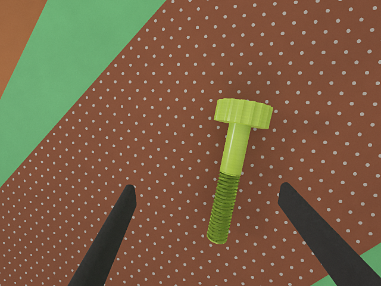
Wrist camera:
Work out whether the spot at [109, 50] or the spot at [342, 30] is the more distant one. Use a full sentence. Comparing how far the spot at [109, 50] and the spot at [342, 30] are from the camera, the farther is the spot at [109, 50].
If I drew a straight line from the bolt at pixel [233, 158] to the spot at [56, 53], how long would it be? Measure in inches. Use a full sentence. Measured in 3D, the distance from the bolt at pixel [233, 158] to the spot at [56, 53] is 9.7 inches.
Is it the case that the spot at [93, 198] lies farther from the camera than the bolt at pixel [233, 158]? yes
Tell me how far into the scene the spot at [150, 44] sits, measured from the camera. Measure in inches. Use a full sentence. Seen from the camera, the spot at [150, 44] lies at a depth of 8.0 inches.
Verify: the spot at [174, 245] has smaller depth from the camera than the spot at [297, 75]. no
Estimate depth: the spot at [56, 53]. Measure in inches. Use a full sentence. By my estimate, the spot at [56, 53] is 8.9 inches from the camera.
